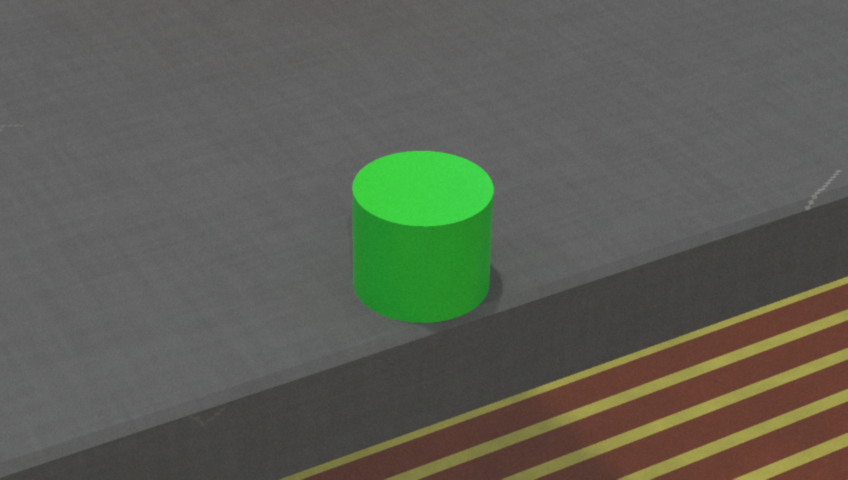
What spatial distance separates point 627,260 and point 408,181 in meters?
0.06

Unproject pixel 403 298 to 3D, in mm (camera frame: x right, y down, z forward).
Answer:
(-4, 13, 375)

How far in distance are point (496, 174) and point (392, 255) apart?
0.224 ft

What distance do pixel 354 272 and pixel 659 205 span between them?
82 mm

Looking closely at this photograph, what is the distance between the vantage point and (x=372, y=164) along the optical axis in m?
0.39

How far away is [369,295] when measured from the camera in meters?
0.38

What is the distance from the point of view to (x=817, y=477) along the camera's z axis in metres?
1.55

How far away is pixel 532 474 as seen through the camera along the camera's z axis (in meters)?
1.55

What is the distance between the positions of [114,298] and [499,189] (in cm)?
10.0

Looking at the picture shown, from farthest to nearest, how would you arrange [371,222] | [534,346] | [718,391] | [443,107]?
1. [718,391]
2. [443,107]
3. [534,346]
4. [371,222]

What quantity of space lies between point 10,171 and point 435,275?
122mm

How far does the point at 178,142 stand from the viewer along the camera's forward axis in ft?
1.45

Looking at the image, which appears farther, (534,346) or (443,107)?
(443,107)

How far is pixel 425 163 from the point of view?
385mm

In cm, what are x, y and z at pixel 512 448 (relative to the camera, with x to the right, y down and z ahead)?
(8.1, 19.2, 158.2)

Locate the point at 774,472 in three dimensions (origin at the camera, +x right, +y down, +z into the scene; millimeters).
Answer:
(318, 211, 1560)

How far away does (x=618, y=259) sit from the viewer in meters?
0.40

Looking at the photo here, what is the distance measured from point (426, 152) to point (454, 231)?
1.16 inches

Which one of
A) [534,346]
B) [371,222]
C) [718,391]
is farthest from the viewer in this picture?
[718,391]

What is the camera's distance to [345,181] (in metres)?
0.43

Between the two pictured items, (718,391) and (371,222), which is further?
(718,391)

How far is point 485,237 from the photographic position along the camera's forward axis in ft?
1.23

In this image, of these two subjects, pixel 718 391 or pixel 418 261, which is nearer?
pixel 418 261
